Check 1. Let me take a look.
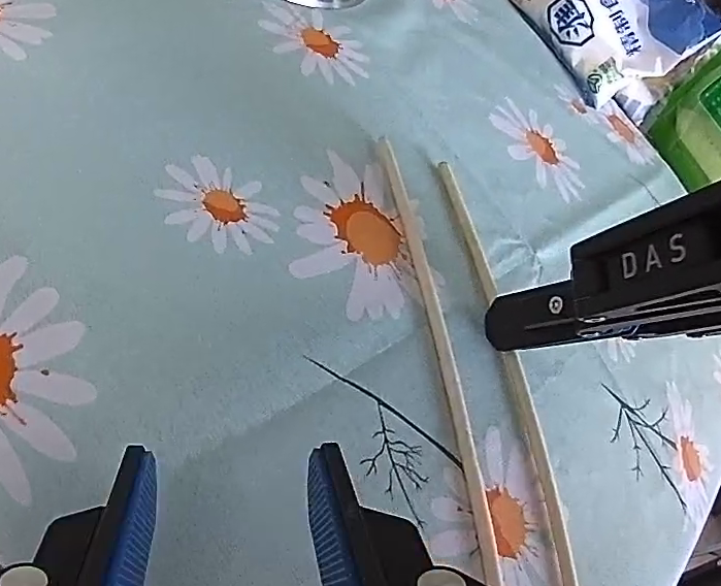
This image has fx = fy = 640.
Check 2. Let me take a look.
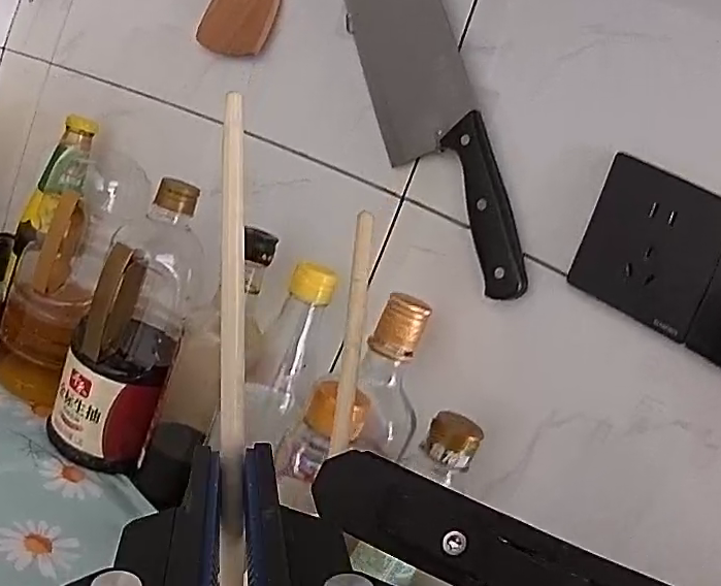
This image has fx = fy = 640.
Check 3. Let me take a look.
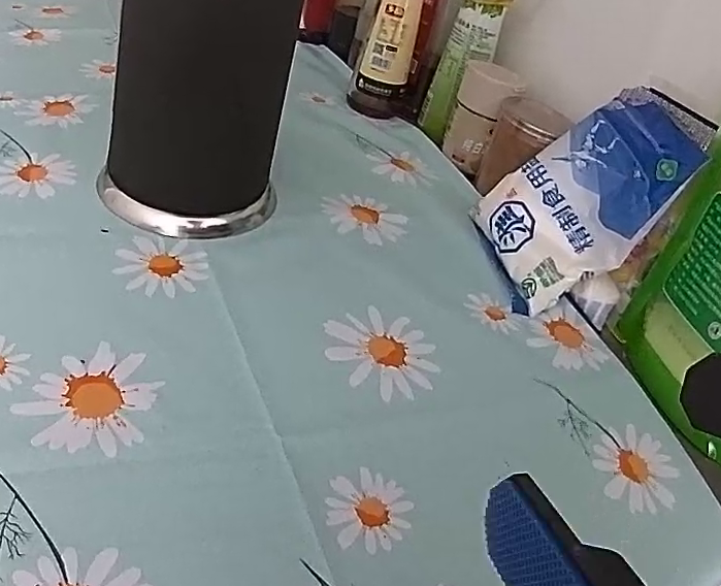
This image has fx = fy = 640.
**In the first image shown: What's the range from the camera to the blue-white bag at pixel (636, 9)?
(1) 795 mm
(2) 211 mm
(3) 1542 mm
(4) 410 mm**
4

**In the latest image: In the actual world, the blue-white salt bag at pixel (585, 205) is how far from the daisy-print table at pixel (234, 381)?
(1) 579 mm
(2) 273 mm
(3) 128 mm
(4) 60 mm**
2

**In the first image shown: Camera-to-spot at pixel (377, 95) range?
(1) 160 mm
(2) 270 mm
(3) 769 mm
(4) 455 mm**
2

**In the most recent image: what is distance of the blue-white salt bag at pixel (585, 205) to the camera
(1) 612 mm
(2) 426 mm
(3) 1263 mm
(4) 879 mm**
2

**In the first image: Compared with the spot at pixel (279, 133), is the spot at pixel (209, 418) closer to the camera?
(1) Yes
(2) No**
1

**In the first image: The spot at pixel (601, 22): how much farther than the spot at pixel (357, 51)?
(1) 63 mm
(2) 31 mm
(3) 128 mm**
3

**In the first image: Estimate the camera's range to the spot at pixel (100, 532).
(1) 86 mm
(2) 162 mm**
1

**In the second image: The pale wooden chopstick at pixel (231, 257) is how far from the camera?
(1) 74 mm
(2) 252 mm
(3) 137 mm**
3

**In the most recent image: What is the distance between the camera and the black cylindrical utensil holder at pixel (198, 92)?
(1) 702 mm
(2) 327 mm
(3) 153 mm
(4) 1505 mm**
2

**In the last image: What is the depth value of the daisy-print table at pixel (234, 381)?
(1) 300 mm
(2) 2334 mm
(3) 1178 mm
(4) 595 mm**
1

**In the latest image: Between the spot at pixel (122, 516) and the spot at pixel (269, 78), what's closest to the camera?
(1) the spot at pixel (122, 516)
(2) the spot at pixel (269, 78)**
1

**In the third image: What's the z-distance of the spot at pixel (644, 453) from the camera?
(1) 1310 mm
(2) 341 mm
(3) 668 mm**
2

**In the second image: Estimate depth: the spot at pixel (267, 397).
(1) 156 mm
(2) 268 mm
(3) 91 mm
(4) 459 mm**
4

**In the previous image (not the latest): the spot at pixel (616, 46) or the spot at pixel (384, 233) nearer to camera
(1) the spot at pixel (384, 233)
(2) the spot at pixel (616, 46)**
2

